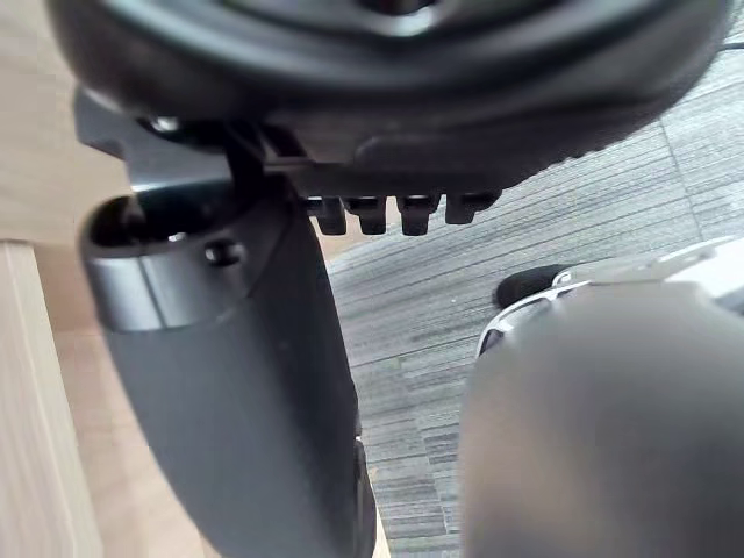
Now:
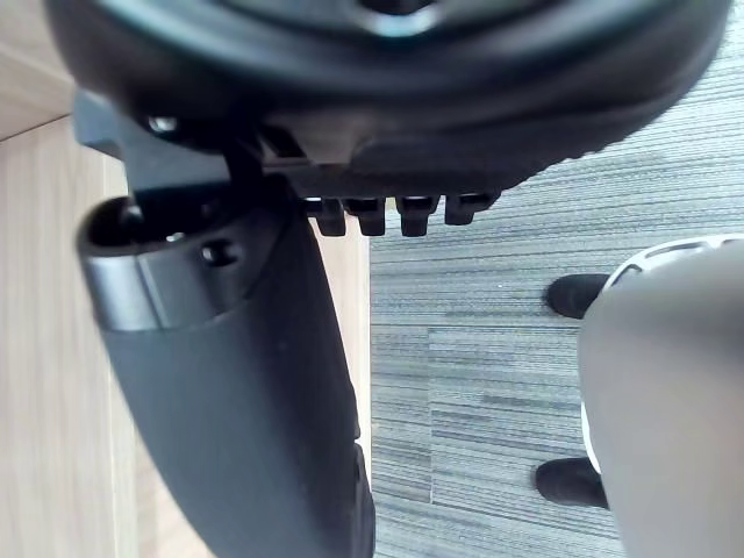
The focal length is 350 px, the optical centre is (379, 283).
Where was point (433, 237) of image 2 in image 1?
[380, 270]
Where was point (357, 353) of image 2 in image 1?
hidden
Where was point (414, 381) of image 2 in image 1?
[399, 414]
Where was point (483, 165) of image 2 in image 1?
on the gripper
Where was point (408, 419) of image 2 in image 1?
[403, 454]
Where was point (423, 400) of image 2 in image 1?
[413, 430]
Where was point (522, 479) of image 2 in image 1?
hidden
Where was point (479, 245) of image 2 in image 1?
[424, 267]
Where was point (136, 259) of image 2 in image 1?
on the gripper
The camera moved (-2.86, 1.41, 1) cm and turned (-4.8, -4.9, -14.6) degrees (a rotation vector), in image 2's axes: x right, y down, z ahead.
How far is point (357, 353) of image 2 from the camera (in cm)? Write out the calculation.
Same point in image 1: hidden, so can't triangulate
Depth ≈ 65.8 cm
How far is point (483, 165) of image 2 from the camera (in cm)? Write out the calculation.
Same point in image 1: it moves with the camera, so can't triangulate
Depth ≈ 6.5 cm
